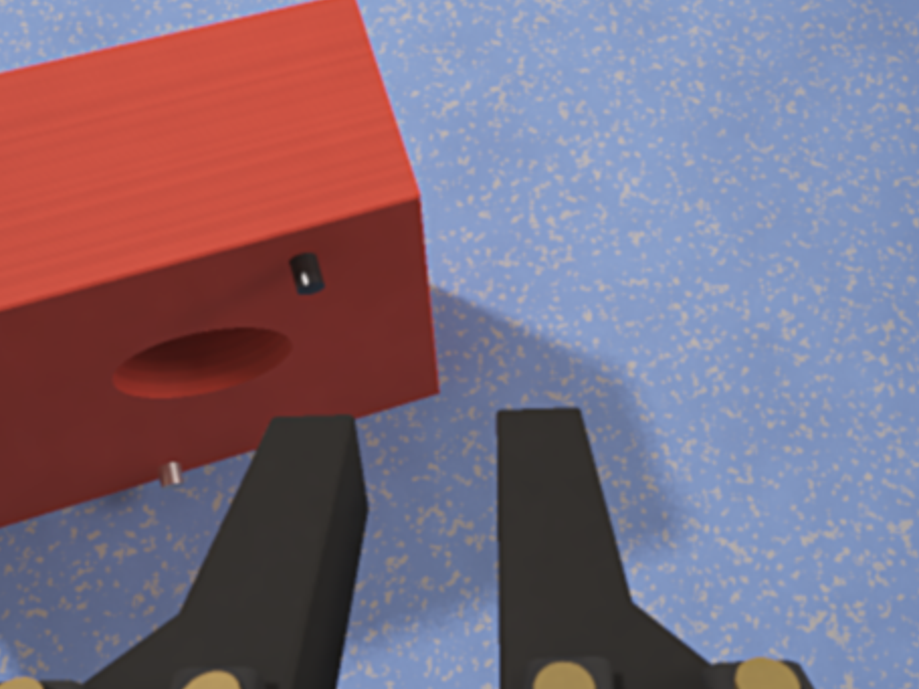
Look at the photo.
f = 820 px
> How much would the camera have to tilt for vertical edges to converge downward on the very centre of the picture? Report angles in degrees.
18
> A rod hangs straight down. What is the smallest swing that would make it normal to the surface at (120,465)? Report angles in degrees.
90
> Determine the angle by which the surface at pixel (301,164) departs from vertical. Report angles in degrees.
90
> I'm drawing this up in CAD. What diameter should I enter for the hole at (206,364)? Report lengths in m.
0.039
